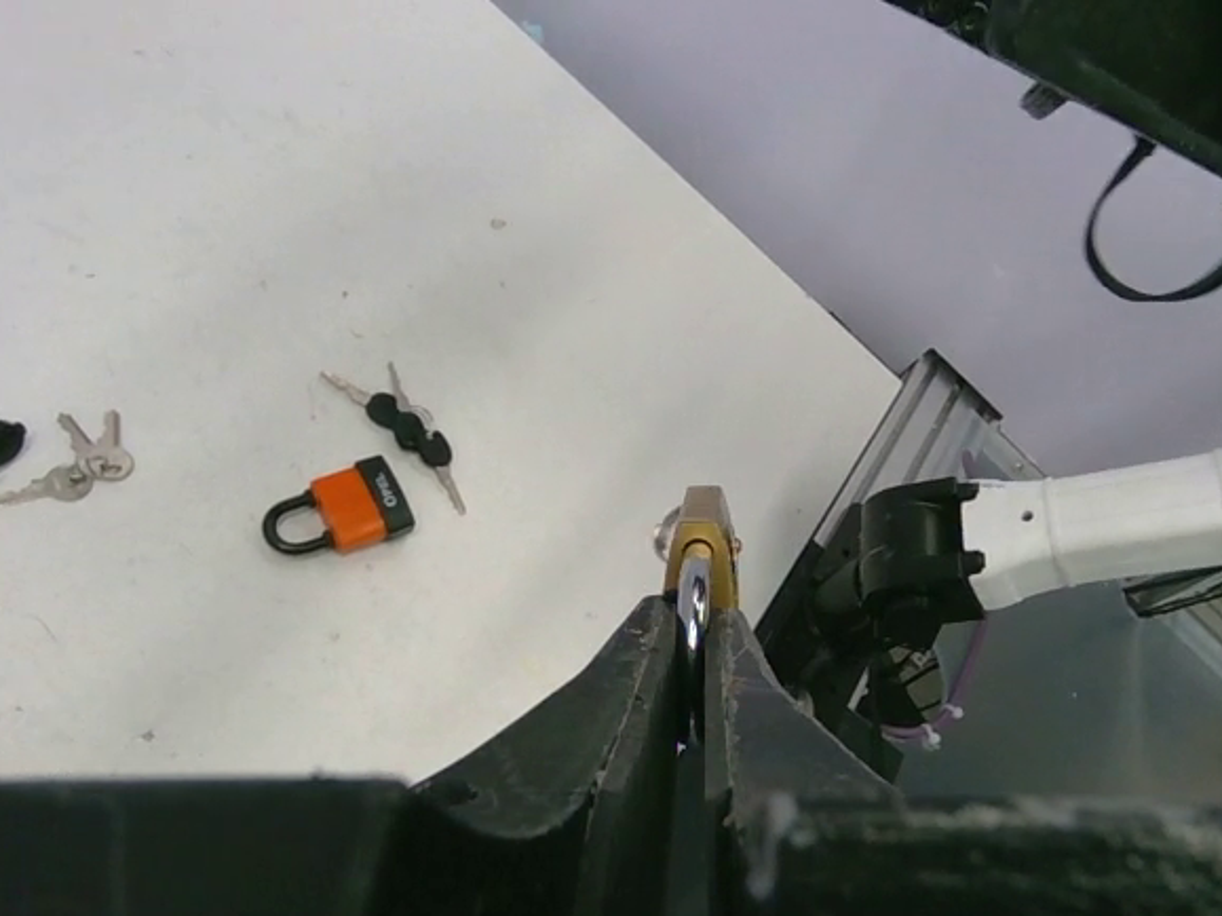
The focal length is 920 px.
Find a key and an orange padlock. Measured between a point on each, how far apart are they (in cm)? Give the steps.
Key: pixel (68, 484), depth ≈ 44.5 cm
Orange padlock: pixel (359, 501), depth ≈ 49.5 cm
Difference in the image plane ≈ 12.5 cm
Depth difference = 49.5 − 44.5 = 5.0 cm
Distance = √(difference in the image plane² + depth difference²) = √(12.5² + 5.0²) = 13.5 cm
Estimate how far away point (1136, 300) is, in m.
0.71
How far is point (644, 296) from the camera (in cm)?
69.1
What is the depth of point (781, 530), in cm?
66.3
